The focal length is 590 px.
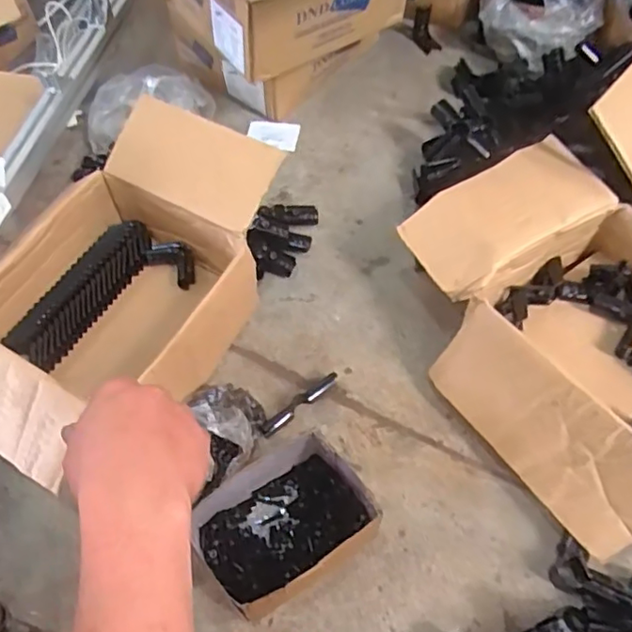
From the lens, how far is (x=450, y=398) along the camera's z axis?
2.618 ft

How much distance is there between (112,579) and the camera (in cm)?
27.2

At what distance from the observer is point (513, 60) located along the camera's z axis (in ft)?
3.962

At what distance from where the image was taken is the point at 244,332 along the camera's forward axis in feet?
2.945

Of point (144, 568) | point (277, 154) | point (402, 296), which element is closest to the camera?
point (144, 568)

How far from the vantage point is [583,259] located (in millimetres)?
933

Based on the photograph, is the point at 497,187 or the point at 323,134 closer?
the point at 497,187

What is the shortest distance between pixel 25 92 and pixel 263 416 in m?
0.891

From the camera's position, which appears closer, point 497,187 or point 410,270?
point 497,187

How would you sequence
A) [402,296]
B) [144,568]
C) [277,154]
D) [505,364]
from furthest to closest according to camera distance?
1. [402,296]
2. [277,154]
3. [505,364]
4. [144,568]

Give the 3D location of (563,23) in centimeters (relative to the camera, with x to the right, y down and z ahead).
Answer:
(43.4, -51.6, 117.0)

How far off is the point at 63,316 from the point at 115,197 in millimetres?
215

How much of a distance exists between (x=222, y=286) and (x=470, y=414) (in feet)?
1.191

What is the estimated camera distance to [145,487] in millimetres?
306

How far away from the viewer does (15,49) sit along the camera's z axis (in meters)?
1.342

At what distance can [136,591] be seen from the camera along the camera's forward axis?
27.1 centimetres

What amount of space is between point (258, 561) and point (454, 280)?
0.444 m

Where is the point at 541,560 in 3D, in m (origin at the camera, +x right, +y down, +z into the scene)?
(0.266, 0.296, 0.719)

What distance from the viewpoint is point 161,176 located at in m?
0.886

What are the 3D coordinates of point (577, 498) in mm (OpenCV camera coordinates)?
(299, 214, 706)

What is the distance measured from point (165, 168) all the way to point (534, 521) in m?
0.696

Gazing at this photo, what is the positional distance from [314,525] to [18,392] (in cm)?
41.9

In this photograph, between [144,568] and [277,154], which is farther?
[277,154]
